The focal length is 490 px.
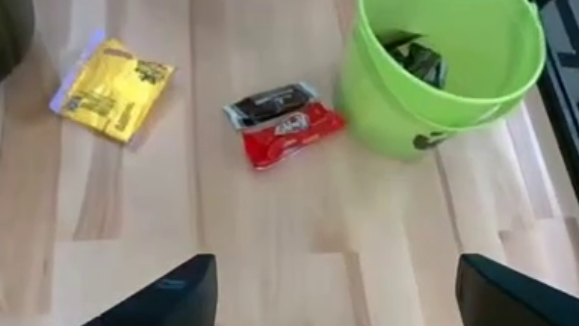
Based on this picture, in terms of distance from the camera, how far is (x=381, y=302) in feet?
1.215

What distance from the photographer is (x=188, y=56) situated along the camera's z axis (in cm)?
43.6

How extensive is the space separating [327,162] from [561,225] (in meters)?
0.227

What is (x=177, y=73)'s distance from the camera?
42.5cm

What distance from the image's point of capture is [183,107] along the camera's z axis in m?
0.411

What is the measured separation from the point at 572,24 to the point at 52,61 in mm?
2104

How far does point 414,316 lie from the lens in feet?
1.219

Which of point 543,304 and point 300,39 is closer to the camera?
point 543,304

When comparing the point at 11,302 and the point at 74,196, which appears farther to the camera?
the point at 74,196

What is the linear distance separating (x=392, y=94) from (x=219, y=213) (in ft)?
0.506

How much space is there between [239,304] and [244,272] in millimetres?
24

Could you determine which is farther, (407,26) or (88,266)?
(407,26)

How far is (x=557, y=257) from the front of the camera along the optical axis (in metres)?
0.424

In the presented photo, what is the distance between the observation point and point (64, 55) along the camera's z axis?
0.409m

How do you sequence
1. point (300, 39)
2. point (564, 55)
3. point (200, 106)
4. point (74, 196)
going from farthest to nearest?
point (564, 55)
point (300, 39)
point (200, 106)
point (74, 196)

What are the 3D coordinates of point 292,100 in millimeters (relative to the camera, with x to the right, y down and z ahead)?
(3, -53, 426)

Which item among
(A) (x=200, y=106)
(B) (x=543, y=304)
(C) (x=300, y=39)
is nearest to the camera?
(B) (x=543, y=304)

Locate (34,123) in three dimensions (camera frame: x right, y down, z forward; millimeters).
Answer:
(-191, -29, 377)

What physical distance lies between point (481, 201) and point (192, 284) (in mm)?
396

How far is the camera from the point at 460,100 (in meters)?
0.325

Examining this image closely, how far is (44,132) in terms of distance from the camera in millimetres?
375

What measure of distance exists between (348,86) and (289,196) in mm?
100

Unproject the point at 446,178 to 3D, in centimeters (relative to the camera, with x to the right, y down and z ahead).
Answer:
(14.1, 1.5, 43.8)
